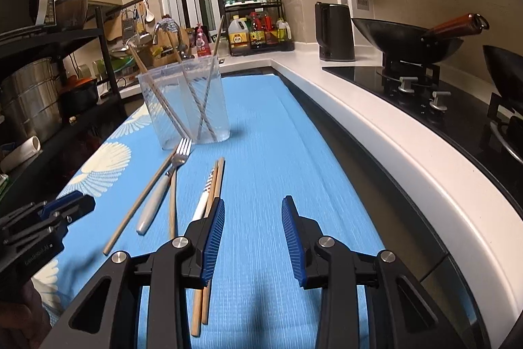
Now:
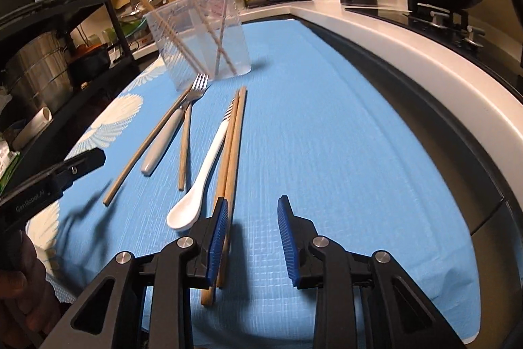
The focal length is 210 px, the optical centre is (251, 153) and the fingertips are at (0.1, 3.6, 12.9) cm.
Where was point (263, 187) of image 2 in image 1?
[235, 253]
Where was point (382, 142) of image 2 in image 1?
[333, 217]
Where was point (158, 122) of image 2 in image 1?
[148, 183]
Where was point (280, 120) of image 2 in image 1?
[251, 195]
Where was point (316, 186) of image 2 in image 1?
[275, 254]
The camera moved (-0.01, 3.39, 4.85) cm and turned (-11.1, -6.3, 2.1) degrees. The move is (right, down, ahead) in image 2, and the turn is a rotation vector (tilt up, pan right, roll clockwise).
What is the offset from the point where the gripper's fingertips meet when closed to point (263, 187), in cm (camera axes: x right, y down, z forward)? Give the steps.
In image 1: (235, 253)
Lens distortion: too large to triangulate
Depth ≈ 15.0 cm
Right of the camera = (x - centre x) * depth / focal length = (263 - 251) * 15.0 / 210 = 0.9 cm
Down from the camera = (y - centre y) * depth / focal length = (187 - 153) * 15.0 / 210 = 2.4 cm
Offset = (right, down, depth) - fingertips = (0.9, 2.4, 15.0) - (0.1, 3.6, 12.9) = (0.8, -1.2, 2.1) cm
Between the fingers? no
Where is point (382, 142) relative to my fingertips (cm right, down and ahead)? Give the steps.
In image 1: (333, 217)
Lens distortion: too large to triangulate
Depth ≈ 15.3 cm
Right of the camera ≈ 11.1 cm
Down from the camera ≈ -0.9 cm
Offset = (right, down, depth) - fingertips = (11.1, -0.9, 15.3) - (0.1, 3.6, 12.9) = (11.0, -4.5, 2.4) cm
Between the fingers? no
